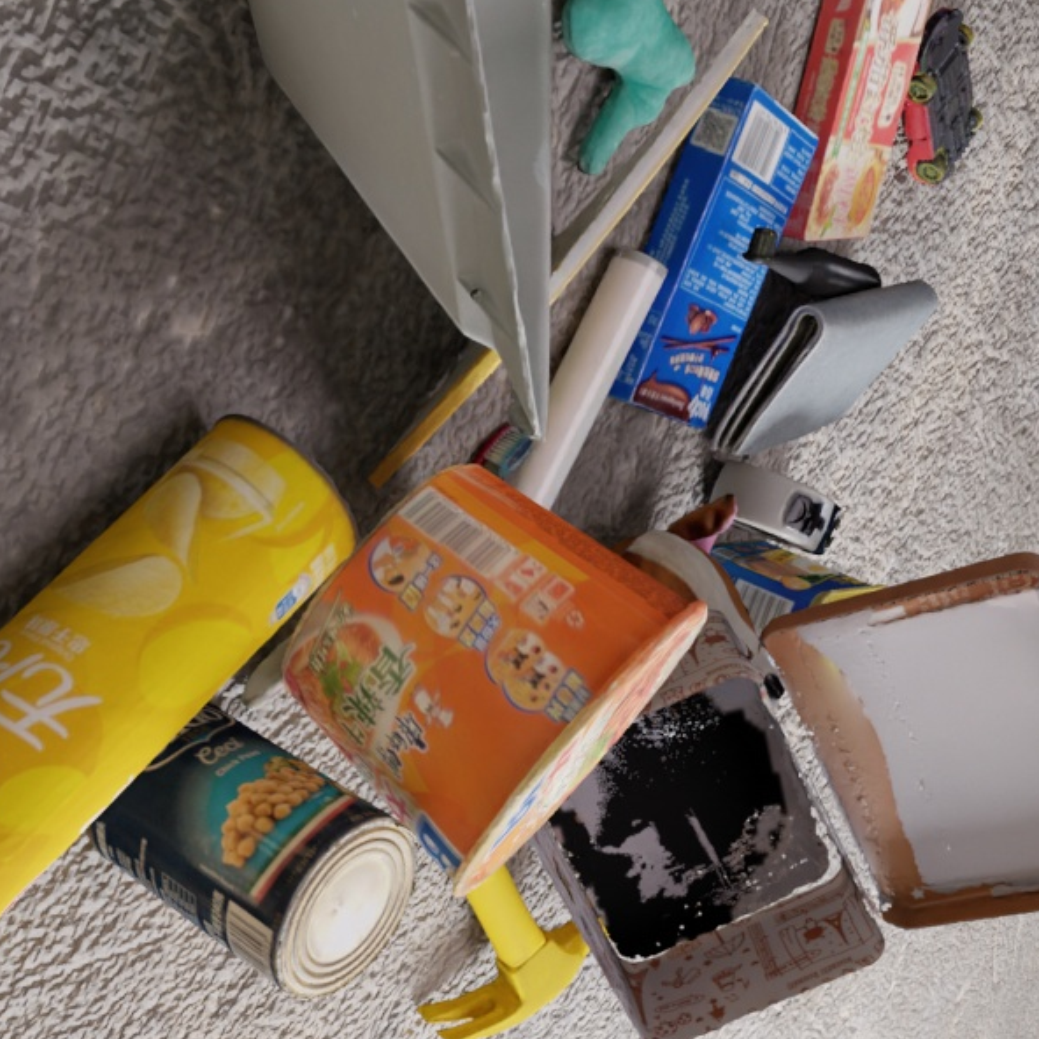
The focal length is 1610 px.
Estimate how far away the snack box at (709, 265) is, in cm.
78.8
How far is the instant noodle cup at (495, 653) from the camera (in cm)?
64.0
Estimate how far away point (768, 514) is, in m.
0.883
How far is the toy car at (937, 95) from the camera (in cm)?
90.1
